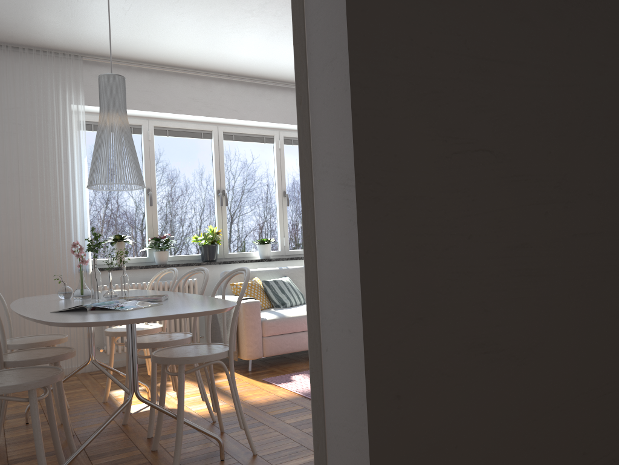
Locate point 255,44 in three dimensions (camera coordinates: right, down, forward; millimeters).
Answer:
(-496, -1806, 4913)

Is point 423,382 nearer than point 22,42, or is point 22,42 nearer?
point 423,382

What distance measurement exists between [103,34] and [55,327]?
2.56 metres

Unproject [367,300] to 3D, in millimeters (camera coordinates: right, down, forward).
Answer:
(74, 75, 690)

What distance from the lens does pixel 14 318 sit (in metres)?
4.53

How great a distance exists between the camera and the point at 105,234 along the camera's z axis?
526cm

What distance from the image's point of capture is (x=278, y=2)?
13.5 feet

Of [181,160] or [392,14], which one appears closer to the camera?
[392,14]

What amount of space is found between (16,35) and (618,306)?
495 centimetres

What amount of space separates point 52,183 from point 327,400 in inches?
183

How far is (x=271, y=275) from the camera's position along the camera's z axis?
5.49 m

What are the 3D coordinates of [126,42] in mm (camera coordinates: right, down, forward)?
(-1617, -1753, 4725)

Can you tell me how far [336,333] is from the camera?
0.74 m

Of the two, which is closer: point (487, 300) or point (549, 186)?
point (487, 300)

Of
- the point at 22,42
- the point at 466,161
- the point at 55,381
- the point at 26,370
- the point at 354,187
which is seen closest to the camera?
the point at 354,187

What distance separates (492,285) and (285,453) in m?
2.10

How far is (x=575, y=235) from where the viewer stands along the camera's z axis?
928 mm

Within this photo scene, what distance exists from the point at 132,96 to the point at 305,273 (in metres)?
4.96

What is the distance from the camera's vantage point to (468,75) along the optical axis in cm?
81

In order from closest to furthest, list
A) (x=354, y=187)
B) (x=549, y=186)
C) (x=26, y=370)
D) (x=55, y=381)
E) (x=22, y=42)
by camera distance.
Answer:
(x=354, y=187)
(x=549, y=186)
(x=55, y=381)
(x=26, y=370)
(x=22, y=42)

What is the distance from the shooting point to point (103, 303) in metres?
2.42

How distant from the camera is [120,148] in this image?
2742 millimetres

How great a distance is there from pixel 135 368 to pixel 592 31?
7.31 ft
